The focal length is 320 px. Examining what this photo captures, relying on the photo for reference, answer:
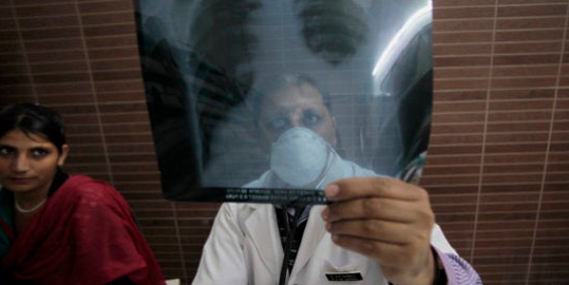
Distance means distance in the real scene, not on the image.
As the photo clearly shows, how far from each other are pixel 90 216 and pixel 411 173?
3.42ft

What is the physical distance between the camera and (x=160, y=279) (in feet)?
4.11

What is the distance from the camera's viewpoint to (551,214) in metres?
1.68

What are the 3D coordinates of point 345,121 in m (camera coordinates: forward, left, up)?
(0.43, -0.08, 0.03)

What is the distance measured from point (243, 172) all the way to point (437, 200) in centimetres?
155

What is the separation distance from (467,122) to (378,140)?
1.41m

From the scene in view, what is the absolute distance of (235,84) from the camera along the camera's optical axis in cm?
45

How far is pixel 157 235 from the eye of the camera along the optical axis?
6.34 feet

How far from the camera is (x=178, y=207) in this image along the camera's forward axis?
73.6 inches

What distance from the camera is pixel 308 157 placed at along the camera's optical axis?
448 millimetres

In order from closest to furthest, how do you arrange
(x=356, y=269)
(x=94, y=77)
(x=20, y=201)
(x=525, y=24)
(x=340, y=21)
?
(x=340, y=21) → (x=356, y=269) → (x=20, y=201) → (x=525, y=24) → (x=94, y=77)

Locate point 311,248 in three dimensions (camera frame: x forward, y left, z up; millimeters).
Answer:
(810, -71, -270)

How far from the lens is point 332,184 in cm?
42

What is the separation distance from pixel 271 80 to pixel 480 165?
5.31 feet

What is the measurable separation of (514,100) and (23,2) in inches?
99.7

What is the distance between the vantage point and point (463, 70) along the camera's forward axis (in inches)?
60.3

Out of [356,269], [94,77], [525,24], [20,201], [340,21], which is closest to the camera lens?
[340,21]

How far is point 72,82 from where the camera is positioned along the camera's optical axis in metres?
1.77

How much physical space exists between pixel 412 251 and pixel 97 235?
3.31 feet

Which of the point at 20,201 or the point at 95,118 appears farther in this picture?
the point at 95,118

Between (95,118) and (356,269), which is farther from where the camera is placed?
(95,118)

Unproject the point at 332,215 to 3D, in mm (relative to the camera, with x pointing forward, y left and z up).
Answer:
(446, -68, -103)
